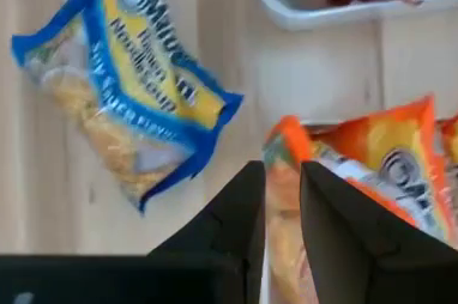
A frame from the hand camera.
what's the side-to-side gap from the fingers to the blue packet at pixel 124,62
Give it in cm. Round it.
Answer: 8 cm to the left
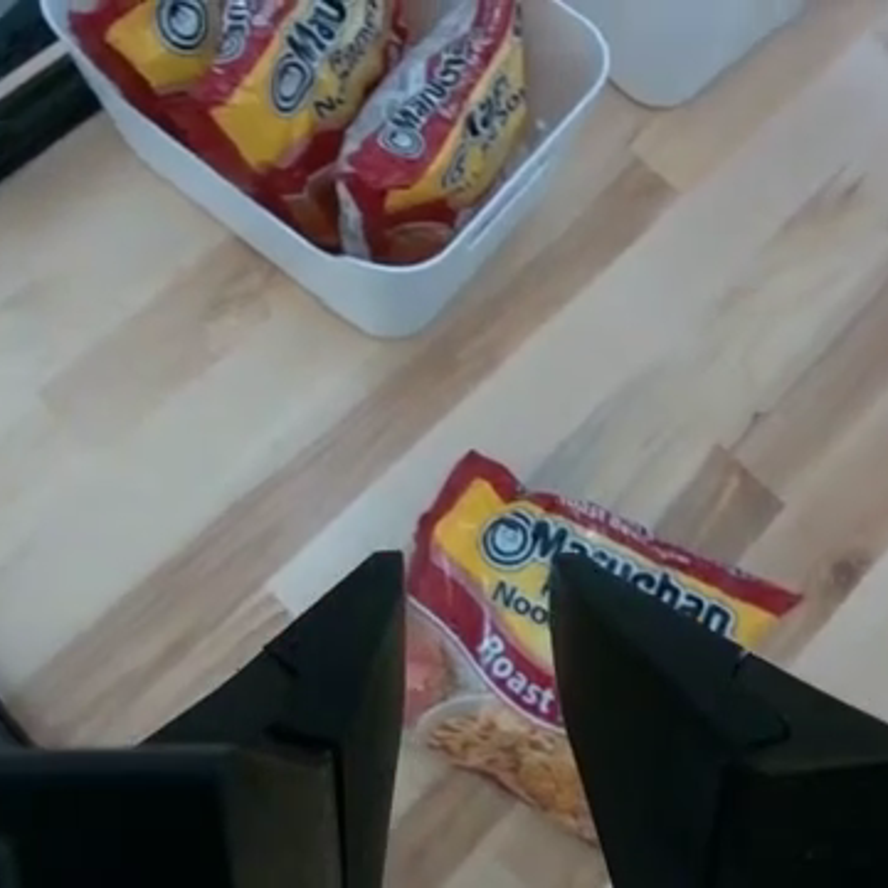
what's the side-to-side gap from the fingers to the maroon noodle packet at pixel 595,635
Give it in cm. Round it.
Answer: 1 cm to the right
